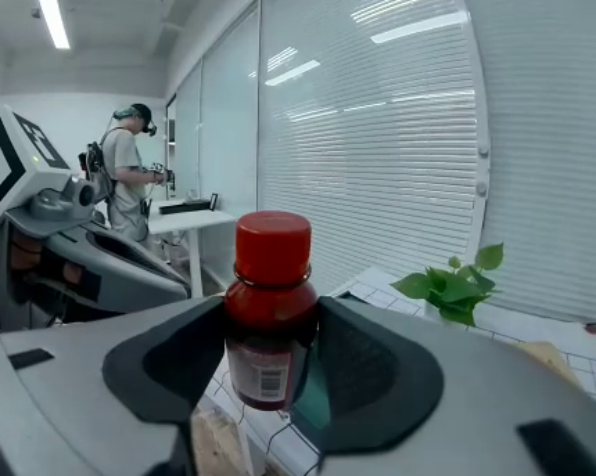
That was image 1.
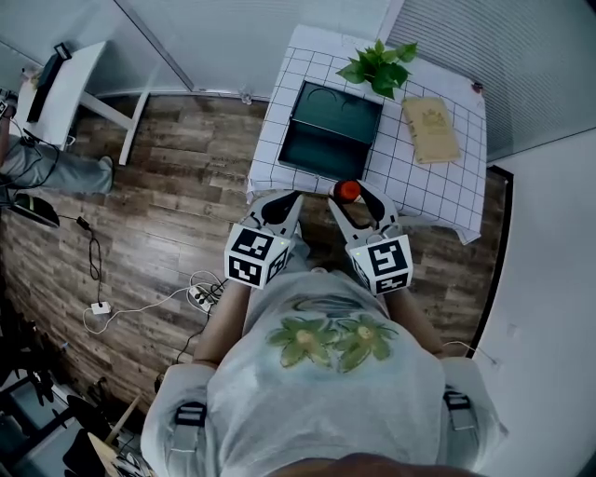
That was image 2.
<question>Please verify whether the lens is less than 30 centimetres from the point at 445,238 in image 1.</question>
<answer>No</answer>
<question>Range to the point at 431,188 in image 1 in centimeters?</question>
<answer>61.9 centimetres</answer>
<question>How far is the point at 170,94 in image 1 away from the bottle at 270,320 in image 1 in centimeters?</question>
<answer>416.4 centimetres</answer>
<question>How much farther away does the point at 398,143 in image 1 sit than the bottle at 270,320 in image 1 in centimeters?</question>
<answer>56.3 centimetres</answer>
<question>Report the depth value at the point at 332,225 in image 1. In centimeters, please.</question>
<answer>93.9 centimetres</answer>
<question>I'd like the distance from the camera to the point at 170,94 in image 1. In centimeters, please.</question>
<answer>265.6 centimetres</answer>
